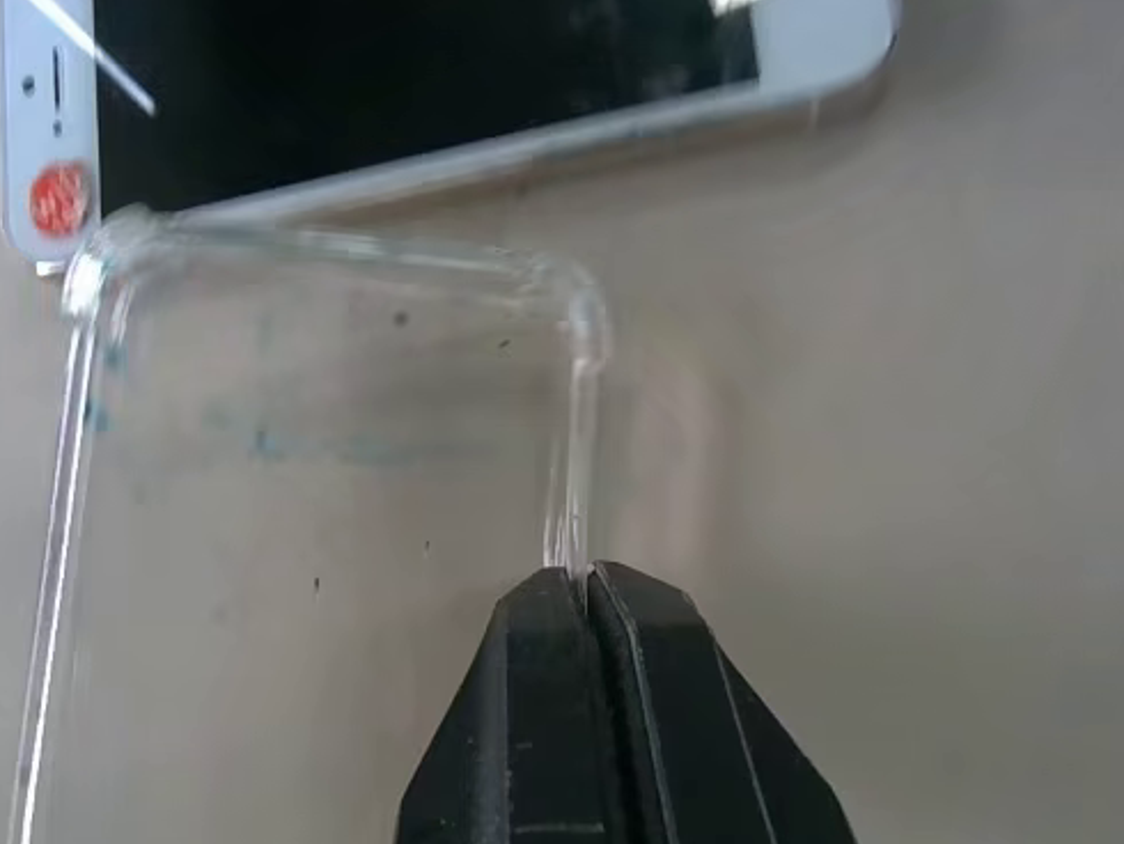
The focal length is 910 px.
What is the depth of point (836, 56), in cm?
10.1
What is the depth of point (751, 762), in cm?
6.5
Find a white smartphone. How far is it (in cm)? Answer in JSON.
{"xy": [278, 122], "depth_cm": 11.9}
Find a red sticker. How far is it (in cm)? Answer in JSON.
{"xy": [60, 191], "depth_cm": 12.8}
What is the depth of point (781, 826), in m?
0.060
